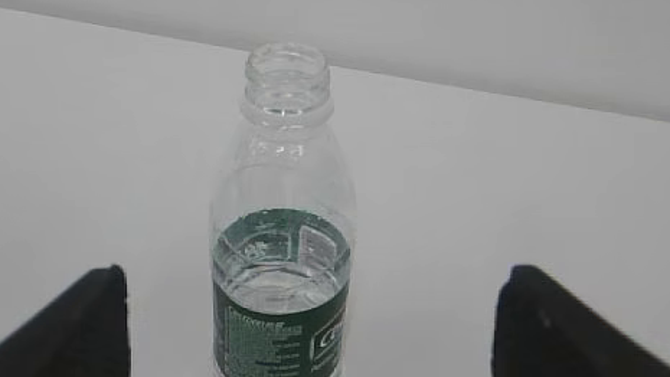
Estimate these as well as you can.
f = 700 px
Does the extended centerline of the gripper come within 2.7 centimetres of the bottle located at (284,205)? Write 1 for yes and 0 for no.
0

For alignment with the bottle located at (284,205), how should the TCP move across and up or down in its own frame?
left 0.6 centimetres, down 5.5 centimetres

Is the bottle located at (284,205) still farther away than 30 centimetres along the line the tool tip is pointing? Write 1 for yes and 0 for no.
0

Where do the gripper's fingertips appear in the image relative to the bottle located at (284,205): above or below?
below

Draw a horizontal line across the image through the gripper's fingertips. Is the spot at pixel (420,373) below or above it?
below

